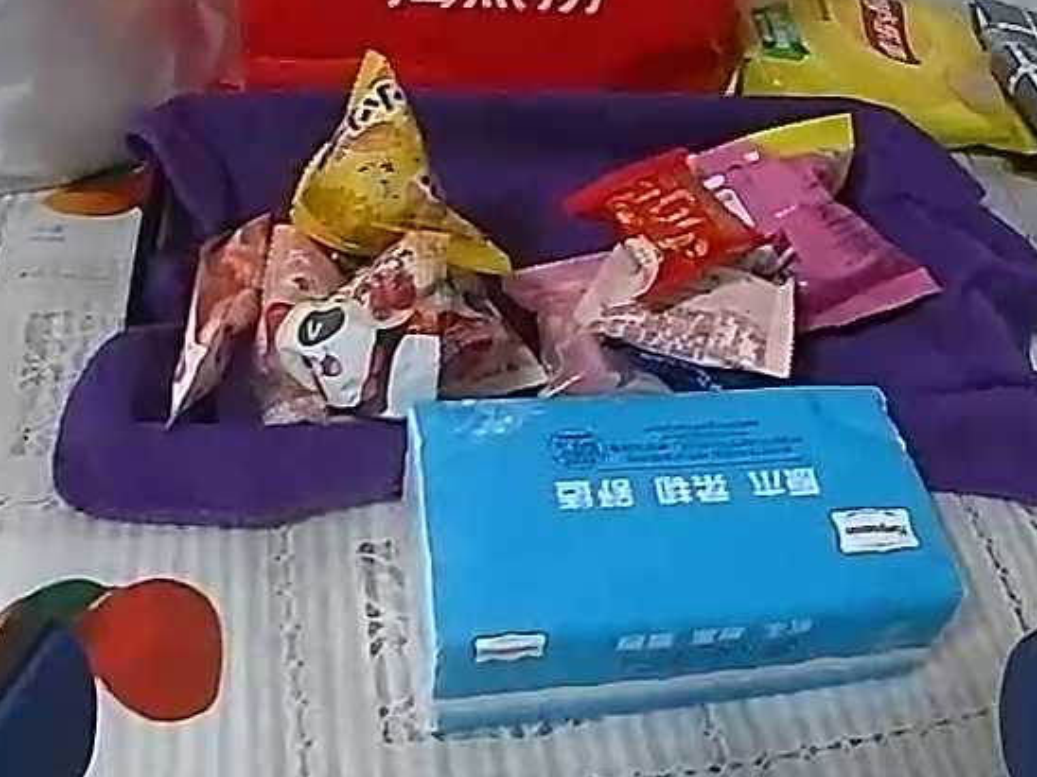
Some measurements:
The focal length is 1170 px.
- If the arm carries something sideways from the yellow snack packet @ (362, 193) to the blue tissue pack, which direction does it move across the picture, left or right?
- right
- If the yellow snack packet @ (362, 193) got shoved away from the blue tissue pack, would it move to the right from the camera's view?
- no
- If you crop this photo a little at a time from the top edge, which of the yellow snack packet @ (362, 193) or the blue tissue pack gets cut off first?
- the yellow snack packet
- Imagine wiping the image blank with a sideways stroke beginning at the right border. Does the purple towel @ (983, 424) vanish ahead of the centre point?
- yes
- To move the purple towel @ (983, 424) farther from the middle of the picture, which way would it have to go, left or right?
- right
